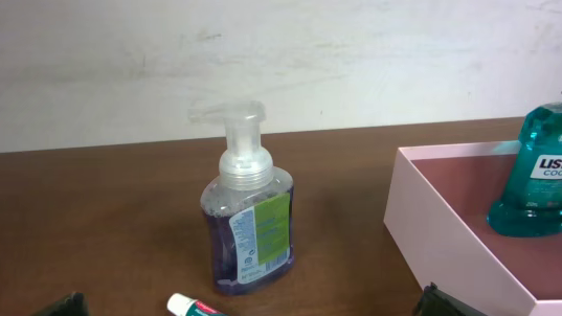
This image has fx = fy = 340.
To keep clear of the teal mouthwash bottle at 534,210, which way should the gripper head, right or left, from the camera's view?
Left

Suppose a camera move to centre the teal mouthwash bottle at 534,210 is too small. Which side of centre will the teal mouthwash bottle at 534,210 still be on, right or left?
Right

